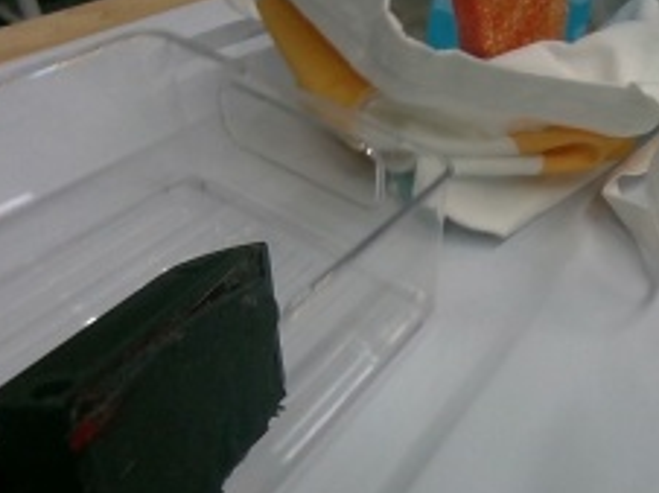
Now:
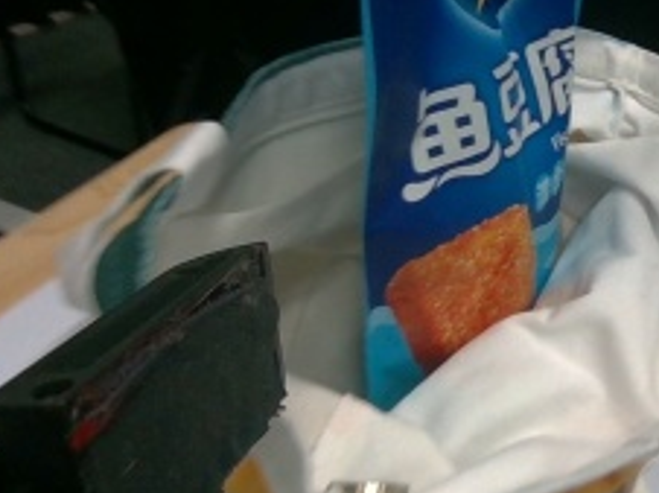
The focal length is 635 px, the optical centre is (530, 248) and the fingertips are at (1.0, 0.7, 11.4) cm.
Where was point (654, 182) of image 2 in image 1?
out of view
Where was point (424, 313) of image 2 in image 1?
[474, 14]
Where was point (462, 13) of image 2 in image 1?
out of view
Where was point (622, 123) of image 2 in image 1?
out of view
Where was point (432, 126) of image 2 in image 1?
out of view
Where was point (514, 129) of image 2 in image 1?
out of view
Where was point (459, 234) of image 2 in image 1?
out of view
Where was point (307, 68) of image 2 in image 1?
out of view
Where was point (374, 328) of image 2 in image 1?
[436, 10]
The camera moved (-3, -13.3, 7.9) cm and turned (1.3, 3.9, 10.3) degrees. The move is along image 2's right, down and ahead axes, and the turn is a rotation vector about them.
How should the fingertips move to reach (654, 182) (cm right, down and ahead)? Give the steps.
In image 1: out of view, so can't triangulate
Estimated depth: about 32.9 cm
Right of the camera = (x - centre x) * depth / focal length = (654 - 530) * 32.9 / 635 = 6.4 cm
Down from the camera = (y - centre y) * depth / focal length = (182 - 248) * 32.9 / 635 = -3.4 cm
From the fingertips = (right, down, depth) - fingertips = (6.4, -3.4, 32.9) - (1.0, 0.7, 11.4) = (5.4, -4.1, 21.5) cm
Between the fingers? no
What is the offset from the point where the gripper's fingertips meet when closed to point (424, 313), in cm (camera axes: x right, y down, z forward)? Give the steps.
In image 1: (474, 14)
Lens distortion: small
With the camera's turn undone = (474, 14) rotated by (-1.3, -3.9, -10.3) degrees = (391, 45)
Parallax in y = 45 - 313 = -268 px
Pixels from centre = 45 - 248 = -203 px
Depth = (focal length * move down - pixels from centre * move ahead) / parallax = (635 * (-13.3) - (-203) * 7.9) / (-268) = (-8445.5 - (-1603.7)) / (-268) = -6841.8 / (-268) = 25.5 cm
Right of the camera = (x - centre x) * depth / focal length = (424 - 530) * 25.5 / 635 = -4.3 cm
Down from the camera = (y - centre y) * depth / focal length = (313 - 248) * 25.5 / 635 = 2.6 cm
From the fingertips = (right, down, depth) - fingertips = (-4.3, 2.6, 25.5) - (1.0, 0.7, 11.4) = (-5.3, 1.9, 14.1) cm
Between the fingers? no
